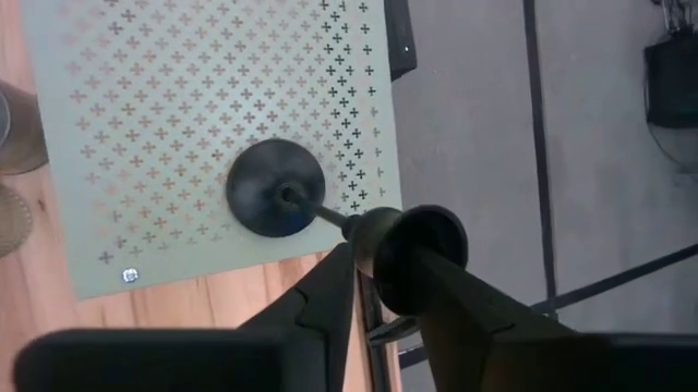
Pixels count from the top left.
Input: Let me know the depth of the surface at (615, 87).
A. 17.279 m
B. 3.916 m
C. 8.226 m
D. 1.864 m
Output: D
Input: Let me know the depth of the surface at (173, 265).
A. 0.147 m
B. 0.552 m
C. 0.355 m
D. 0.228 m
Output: D
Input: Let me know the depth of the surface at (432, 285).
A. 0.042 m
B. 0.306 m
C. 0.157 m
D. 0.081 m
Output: D
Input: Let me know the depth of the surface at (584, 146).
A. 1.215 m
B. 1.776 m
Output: B
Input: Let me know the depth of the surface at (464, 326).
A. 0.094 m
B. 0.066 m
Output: B
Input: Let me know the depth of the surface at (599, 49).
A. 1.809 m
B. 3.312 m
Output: A
